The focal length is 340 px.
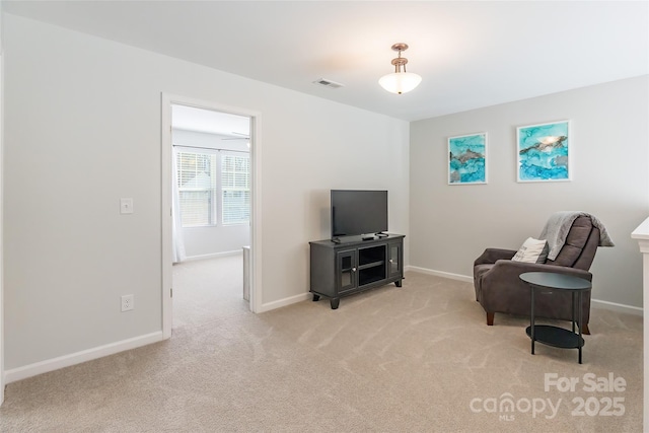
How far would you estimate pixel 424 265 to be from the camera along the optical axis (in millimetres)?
5340

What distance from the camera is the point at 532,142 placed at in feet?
13.6

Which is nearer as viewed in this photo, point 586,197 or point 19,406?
point 19,406

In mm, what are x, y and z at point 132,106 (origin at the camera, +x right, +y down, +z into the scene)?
(-1556, -887, 2758)

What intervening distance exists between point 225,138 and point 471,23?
5.67 metres

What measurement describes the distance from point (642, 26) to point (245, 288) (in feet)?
13.8

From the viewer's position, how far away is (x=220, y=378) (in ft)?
7.63

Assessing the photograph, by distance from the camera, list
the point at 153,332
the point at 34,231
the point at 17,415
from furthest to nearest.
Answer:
the point at 153,332 > the point at 34,231 > the point at 17,415

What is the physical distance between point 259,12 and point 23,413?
2.82 m

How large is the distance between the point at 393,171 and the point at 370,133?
743mm

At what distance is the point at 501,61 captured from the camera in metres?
3.05

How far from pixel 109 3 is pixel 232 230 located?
5411mm

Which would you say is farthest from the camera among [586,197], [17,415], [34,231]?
[586,197]

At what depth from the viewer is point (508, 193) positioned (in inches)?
173

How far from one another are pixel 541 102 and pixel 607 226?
1.59 meters

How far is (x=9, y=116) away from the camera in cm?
226

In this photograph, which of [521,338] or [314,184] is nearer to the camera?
[521,338]

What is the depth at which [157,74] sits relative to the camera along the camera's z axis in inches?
114

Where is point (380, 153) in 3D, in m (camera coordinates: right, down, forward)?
(0.83, -0.92, 5.00)

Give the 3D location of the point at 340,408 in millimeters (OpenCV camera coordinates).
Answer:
(92, 1124, 1997)

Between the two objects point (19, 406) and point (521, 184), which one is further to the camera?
point (521, 184)

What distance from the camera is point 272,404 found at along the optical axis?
2.04m

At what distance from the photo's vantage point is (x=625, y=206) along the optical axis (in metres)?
3.54
